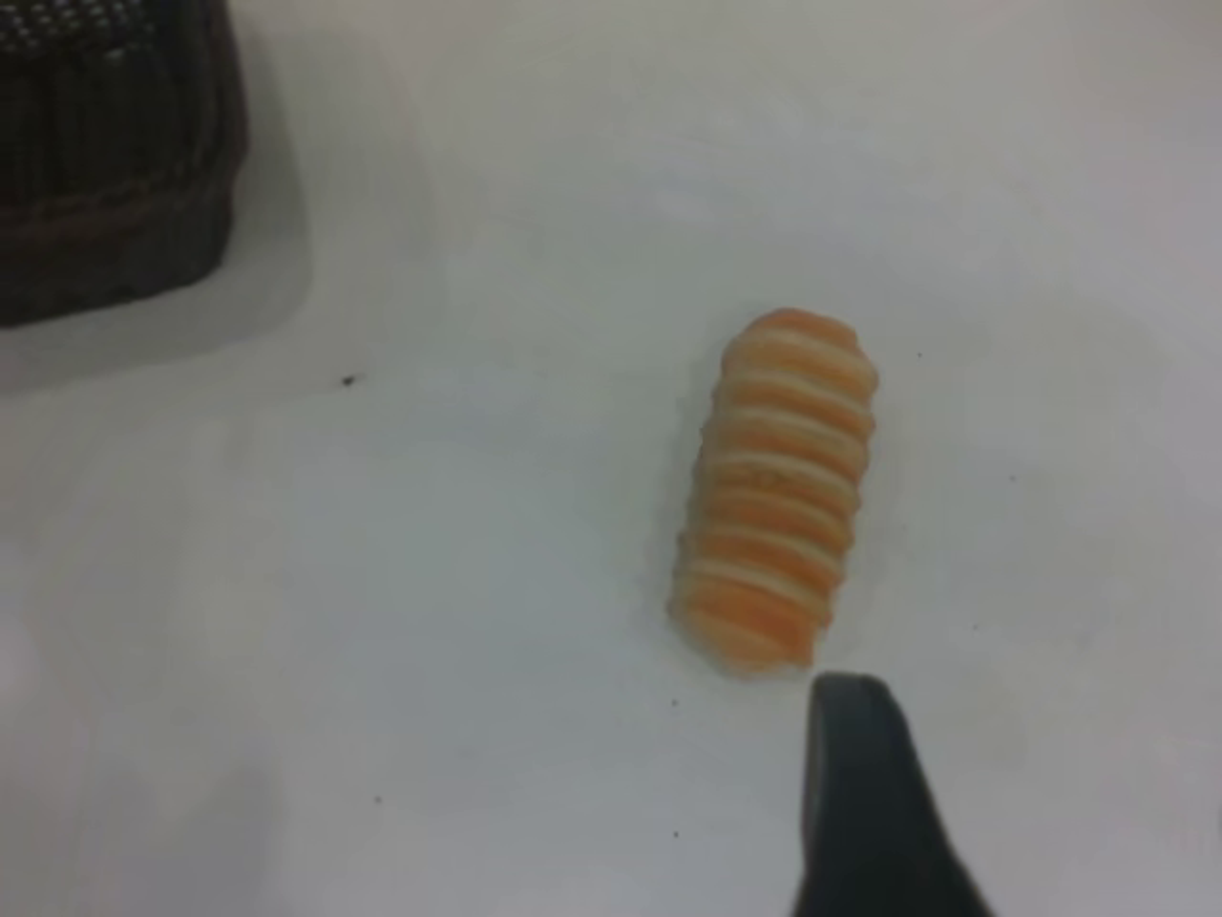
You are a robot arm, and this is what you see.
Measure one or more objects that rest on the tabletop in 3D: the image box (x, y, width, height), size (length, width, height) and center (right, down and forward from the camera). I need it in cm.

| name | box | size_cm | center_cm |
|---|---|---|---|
| orange ridged bread roll | [672, 309, 206, 362] | [14.4, 6.1, 4.1] | [6.3, 1.1, 44.4] |

